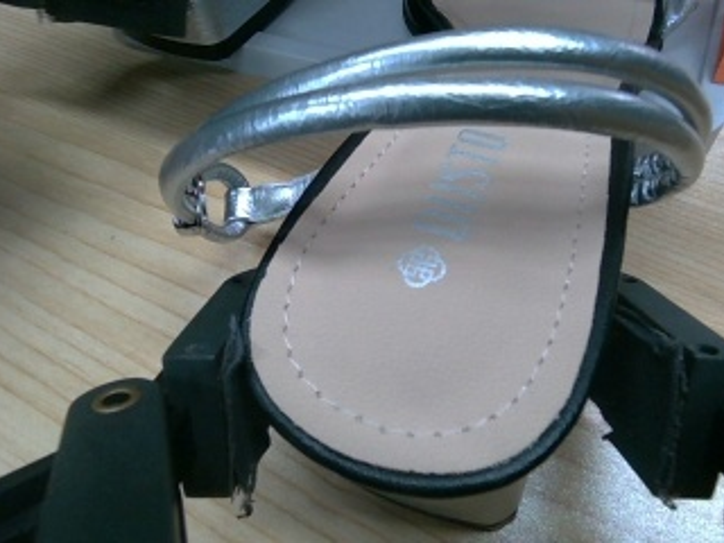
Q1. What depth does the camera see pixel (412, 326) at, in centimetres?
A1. 6.2 centimetres or so.

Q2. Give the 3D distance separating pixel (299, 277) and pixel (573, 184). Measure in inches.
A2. That's roughly 1.6 inches.

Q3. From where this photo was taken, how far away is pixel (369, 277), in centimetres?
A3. Somewhere near 6.8 centimetres.

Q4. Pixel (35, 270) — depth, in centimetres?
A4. Close to 15.2 centimetres.

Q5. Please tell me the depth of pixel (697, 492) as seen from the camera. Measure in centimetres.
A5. I'd say 6.3 centimetres.

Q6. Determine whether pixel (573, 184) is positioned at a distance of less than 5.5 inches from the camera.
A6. yes

